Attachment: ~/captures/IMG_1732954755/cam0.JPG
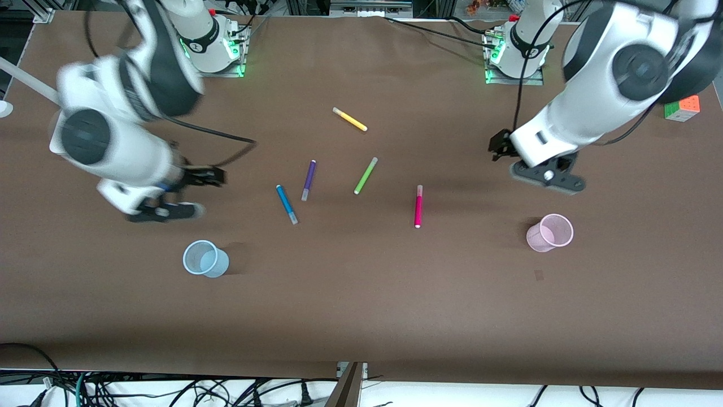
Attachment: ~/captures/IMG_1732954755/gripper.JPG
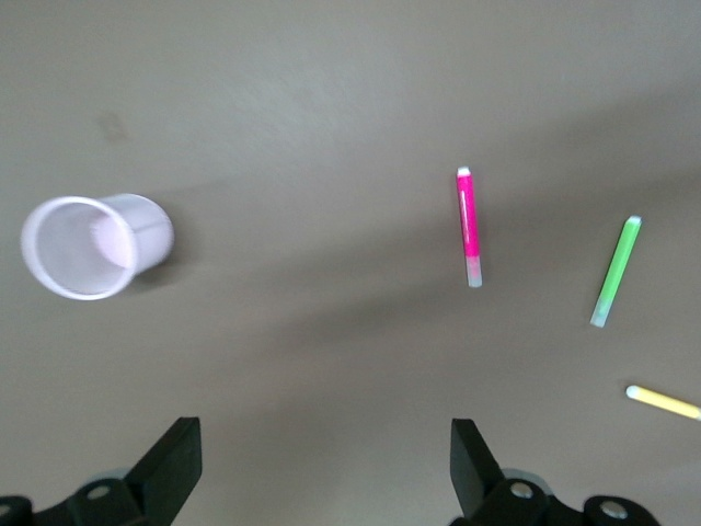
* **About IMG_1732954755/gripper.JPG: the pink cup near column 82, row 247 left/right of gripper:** Left
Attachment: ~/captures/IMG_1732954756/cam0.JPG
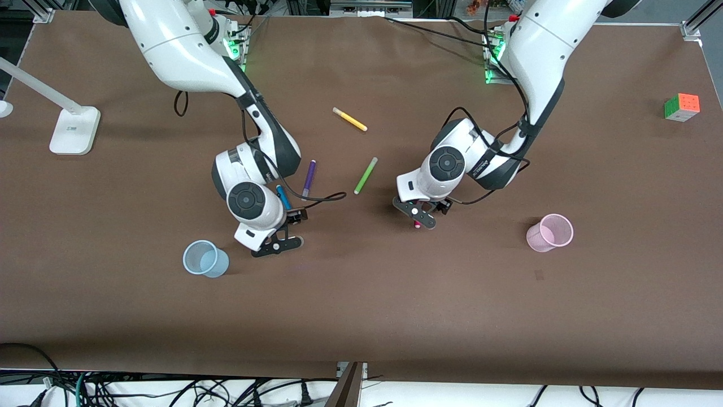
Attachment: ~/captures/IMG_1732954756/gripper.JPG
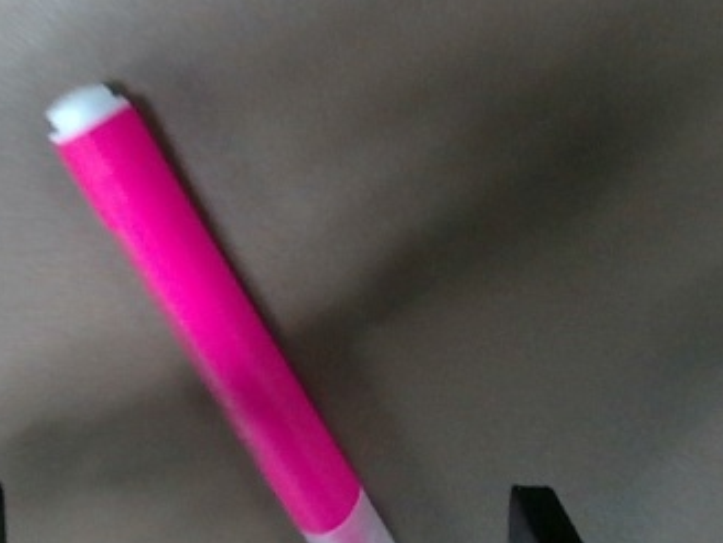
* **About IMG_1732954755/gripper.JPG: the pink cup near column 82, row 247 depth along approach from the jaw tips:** 25.2 cm
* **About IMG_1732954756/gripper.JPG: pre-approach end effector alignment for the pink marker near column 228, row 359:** Left: 0.5 cm and up: 3.0 cm
